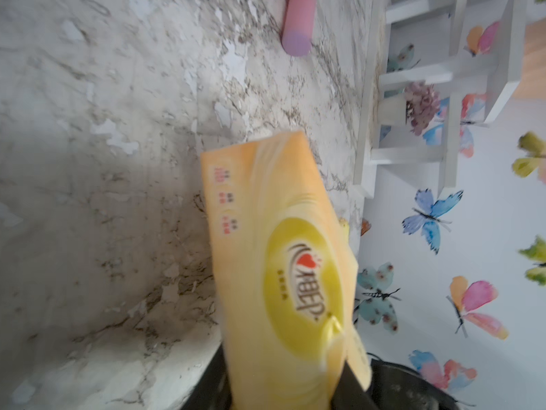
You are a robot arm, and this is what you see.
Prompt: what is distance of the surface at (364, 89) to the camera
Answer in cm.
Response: Depth: 46.5 centimetres.

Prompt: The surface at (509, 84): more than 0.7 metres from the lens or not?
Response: no

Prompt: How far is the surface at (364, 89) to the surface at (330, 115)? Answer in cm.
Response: It comes to 20.4 centimetres.

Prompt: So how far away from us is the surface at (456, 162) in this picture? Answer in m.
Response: 0.368 metres, roughly.

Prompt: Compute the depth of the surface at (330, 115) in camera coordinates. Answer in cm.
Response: I'd say 32.3 centimetres.

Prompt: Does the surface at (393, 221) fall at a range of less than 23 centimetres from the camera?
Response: no

